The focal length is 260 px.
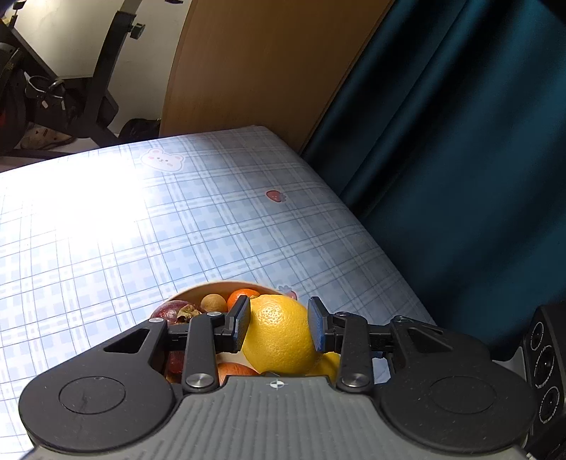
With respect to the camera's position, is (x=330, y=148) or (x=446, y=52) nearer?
(x=446, y=52)

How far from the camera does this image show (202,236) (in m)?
0.285

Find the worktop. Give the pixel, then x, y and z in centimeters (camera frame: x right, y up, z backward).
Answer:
(106,219), at (-19.0, 2.2, -24.6)

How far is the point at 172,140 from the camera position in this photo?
0.371m

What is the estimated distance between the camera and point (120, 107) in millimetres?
940

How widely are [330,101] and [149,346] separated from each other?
551mm

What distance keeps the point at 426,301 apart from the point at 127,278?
0.452 m

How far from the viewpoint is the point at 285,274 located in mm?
299

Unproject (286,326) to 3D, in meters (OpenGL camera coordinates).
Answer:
(0.003, -0.047, -0.140)

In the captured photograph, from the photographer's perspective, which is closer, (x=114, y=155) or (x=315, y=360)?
(x=315, y=360)

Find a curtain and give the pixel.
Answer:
(459,177)

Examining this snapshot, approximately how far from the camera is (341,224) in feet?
1.300

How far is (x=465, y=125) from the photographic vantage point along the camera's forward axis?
0.998 ft

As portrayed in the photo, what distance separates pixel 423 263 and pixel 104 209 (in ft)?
1.567

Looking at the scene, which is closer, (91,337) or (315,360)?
(315,360)

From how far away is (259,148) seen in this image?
1.448 ft

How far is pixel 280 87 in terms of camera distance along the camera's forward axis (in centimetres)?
45.6

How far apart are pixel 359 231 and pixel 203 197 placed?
9.39 inches

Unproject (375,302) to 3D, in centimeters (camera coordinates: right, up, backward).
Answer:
(12.5, -8.2, -32.7)
